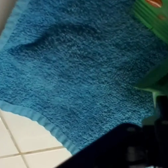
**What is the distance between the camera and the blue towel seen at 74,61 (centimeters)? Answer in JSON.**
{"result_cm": 21.7}

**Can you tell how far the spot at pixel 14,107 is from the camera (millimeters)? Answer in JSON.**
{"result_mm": 261}

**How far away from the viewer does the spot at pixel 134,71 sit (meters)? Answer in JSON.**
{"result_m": 0.217}

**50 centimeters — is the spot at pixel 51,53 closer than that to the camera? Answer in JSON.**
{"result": true}

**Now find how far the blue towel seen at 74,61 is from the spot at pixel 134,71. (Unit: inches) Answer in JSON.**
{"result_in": 2.1}

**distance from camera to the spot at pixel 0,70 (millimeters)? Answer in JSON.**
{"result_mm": 242}

